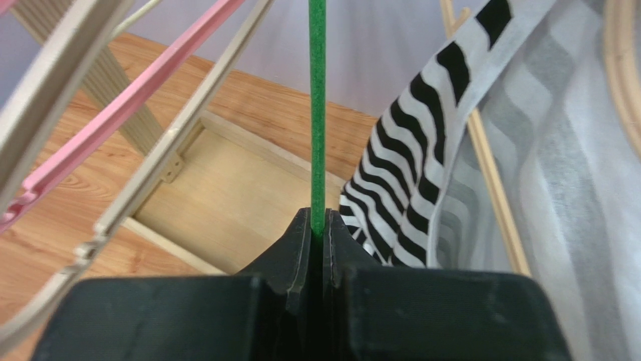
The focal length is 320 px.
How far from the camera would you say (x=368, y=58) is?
20.81 inches

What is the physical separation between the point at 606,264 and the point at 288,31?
1.710ft

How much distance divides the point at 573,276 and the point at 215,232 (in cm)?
49.0

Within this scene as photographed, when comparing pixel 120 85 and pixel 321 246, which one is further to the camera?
pixel 120 85

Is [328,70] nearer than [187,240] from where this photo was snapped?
No

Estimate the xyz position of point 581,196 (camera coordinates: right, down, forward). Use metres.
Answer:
(0.125, 0.008, 0.151)

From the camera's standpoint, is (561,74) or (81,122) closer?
(561,74)

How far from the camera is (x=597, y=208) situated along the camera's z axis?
143mm

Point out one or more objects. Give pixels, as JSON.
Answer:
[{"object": "green hanger", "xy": [317, 105]}]

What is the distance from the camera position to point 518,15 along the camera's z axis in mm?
164

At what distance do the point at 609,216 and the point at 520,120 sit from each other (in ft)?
0.24

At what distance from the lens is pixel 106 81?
1.138 ft

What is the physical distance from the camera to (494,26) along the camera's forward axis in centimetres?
17.8

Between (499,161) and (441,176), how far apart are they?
0.153ft

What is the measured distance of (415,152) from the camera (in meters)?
0.30

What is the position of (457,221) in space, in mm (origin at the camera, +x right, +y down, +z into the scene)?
(109, 33, 249)

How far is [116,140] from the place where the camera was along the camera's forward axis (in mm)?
599

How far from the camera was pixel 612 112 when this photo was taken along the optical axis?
13.4cm
